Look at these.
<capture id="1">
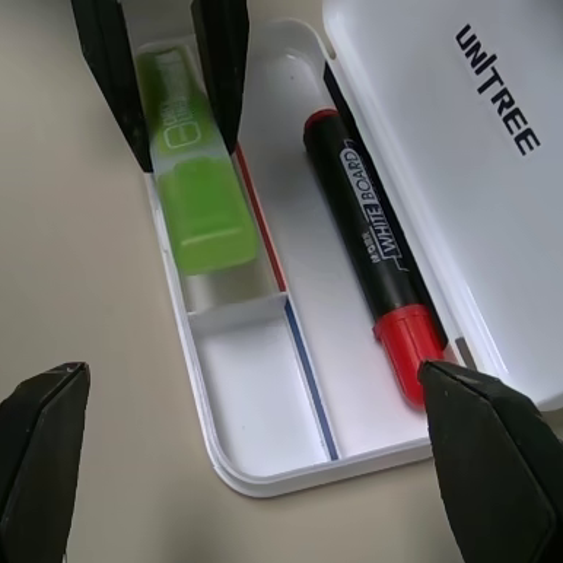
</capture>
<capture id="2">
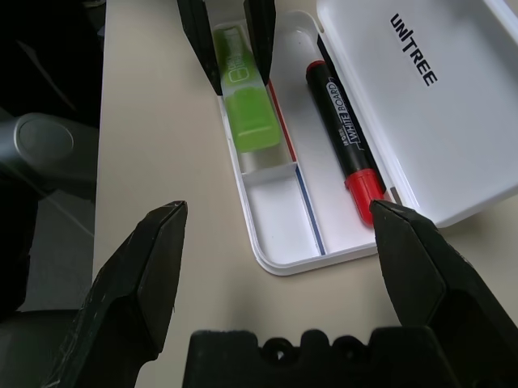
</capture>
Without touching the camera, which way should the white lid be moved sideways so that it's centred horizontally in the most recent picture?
Left
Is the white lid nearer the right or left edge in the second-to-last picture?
Right
